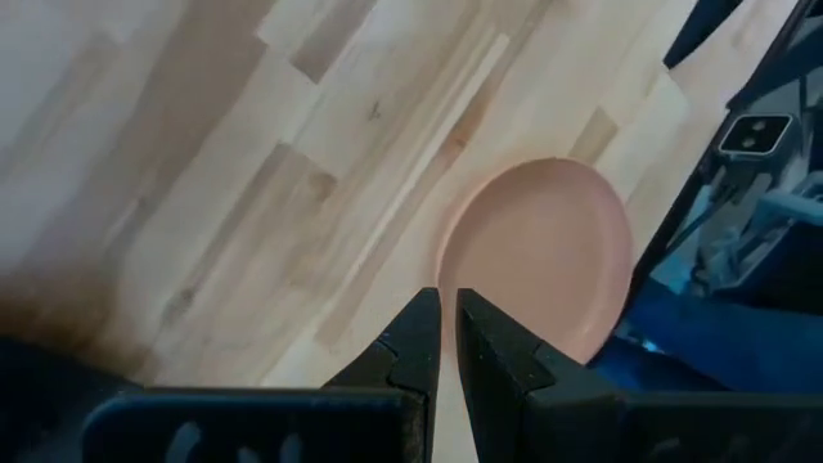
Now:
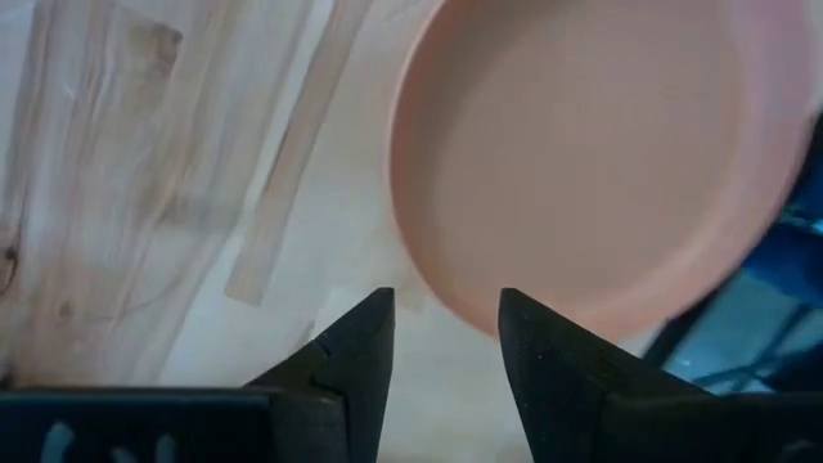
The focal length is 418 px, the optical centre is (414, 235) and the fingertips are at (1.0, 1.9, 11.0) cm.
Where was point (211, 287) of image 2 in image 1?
[308, 332]
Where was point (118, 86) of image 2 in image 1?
[295, 204]
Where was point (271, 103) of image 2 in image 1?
[376, 222]
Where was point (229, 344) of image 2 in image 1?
[304, 376]
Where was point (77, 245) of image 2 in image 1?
[232, 294]
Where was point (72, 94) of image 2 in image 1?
[266, 207]
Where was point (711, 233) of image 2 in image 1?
[595, 317]
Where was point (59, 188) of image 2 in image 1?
[236, 258]
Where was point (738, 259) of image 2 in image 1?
[608, 335]
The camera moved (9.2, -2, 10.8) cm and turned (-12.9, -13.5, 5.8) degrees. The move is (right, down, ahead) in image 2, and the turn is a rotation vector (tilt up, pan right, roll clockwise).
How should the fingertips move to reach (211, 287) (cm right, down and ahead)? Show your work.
In image 1: (308, 332)
Lens distortion: small
Corrected for the turn = (308, 332) rotated by (12.9, 13.5, -5.8) degrees = (415, 239)
Shift in x = 415 - 211 = 204 px
Pixels from centre = 415 - 414 = 1 px
Depth = (focal length * move right - pixels from centre * move ahead) / shift = (418 * 9.2 - 1 * 10.8) / 204 = (3845.6 - 10.8) / 204 = 3834.8 / 204 = 18.8 cm
Right of the camera = (x - centre x) * depth / focal length = (211 - 414) * 18.8 / 418 = -9.1 cm
Down from the camera = (y - centre y) * depth / focal length = (287 - 235) * 18.8 / 418 = 2.3 cm
Offset = (right, down, depth) - fingertips = (-9.1, 2.3, 18.8) - (1.0, 1.9, 11.0) = (-10.1, 0.4, 7.8) cm
Between the fingers? no
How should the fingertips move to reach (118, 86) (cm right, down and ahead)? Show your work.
In image 1: (295, 204)
Lens distortion: small
Corrected for the turn = (295, 204) rotated by (12.9, 13.5, -5.8) degrees = (387, 116)
Shift in x = 387 - 118 = 269 px
Pixels from centre = 387 - 414 = -27 px
Depth = (focal length * move right - pixels from centre * move ahead) / shift = (418 * 9.2 - (-27) * 10.8) / 269 = (3845.6 - (-291.6)) / 269 = 4137.2 / 269 = 15.4 cm
Right of the camera = (x - centre x) * depth / focal length = (118 - 414) * 15.4 / 418 = -10.9 cm
Down from the camera = (y - centre y) * depth / focal length = (86 - 235) * 15.4 / 418 = -5.5 cm
Offset = (right, down, depth) - fingertips = (-10.9, -5.5, 15.4) - (1.0, 1.9, 11.0) = (-11.9, -7.4, 4.4) cm
Between the fingers? no
